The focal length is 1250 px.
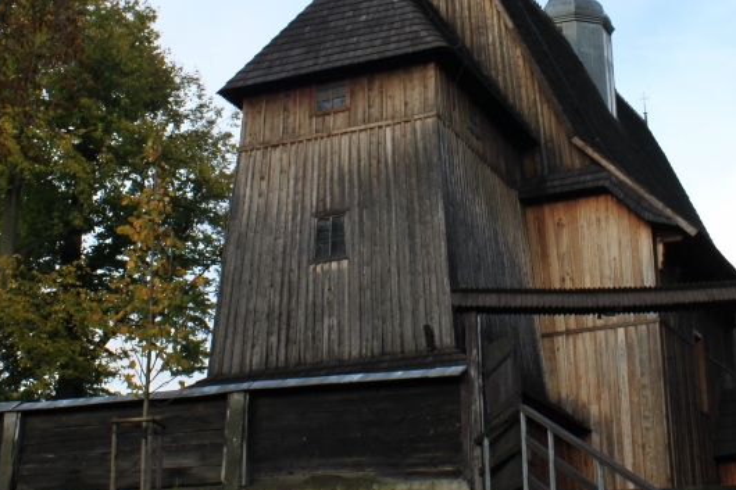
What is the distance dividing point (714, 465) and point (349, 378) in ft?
22.8

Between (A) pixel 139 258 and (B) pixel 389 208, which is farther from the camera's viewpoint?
(B) pixel 389 208

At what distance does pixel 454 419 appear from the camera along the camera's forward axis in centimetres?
1163

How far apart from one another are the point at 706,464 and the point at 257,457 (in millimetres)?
6955

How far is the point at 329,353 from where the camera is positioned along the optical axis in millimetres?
14964

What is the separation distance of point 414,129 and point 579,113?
14.3 ft

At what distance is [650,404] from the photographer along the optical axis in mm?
15604

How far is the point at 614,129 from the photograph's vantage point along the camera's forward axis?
73.6ft

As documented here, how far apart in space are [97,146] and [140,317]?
15.8 meters

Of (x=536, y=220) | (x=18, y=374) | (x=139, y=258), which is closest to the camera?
(x=139, y=258)

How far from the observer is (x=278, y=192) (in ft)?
52.9

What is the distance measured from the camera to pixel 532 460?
13.6 m

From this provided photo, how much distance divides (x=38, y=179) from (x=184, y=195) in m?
2.88

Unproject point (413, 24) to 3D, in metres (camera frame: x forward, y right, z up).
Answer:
(15.76, 0.57, 2.80)

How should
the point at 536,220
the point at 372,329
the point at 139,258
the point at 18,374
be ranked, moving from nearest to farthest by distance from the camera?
the point at 139,258 → the point at 372,329 → the point at 536,220 → the point at 18,374

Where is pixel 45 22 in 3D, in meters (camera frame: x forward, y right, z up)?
(14.82, -3.72, 2.59)

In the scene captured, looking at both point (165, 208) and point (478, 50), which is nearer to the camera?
point (165, 208)

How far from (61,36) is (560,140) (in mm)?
6955

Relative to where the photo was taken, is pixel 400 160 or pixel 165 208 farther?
pixel 400 160

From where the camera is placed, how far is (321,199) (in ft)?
51.7

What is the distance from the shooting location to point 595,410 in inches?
627

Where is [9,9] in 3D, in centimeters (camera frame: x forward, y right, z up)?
(1506, -420, 279)

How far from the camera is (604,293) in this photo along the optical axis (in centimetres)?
1216
